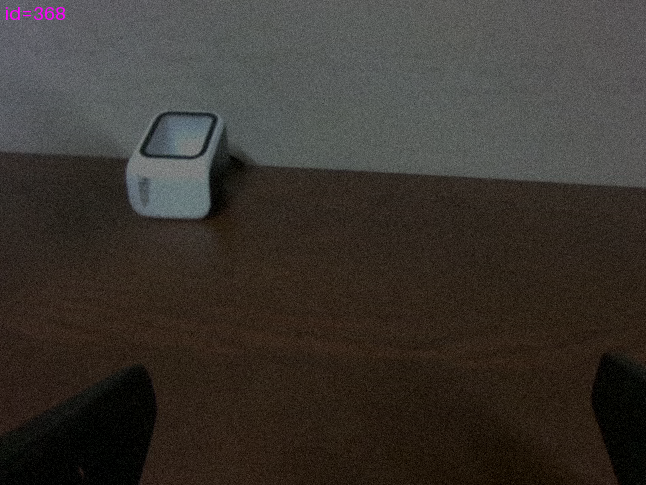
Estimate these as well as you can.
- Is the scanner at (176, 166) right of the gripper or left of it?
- left
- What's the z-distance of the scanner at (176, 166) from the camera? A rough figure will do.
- 45 centimeters
